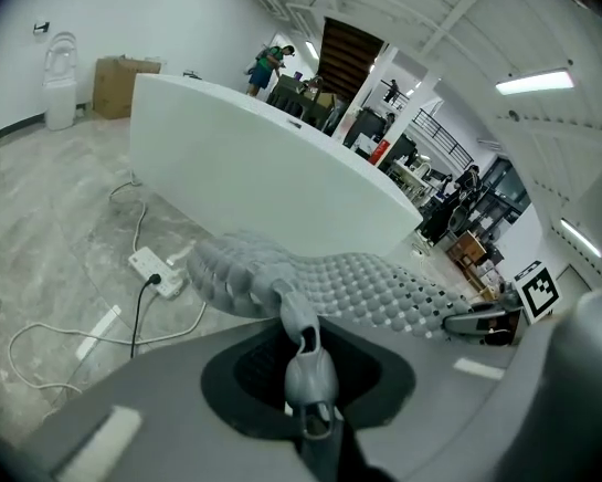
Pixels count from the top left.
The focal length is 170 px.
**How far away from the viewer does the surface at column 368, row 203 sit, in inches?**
18.4 in

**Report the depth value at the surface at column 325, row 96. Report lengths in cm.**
236.2 cm

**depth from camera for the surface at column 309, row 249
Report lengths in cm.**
62.4 cm

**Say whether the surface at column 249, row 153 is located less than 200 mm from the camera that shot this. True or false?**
False

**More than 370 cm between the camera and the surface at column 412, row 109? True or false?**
False

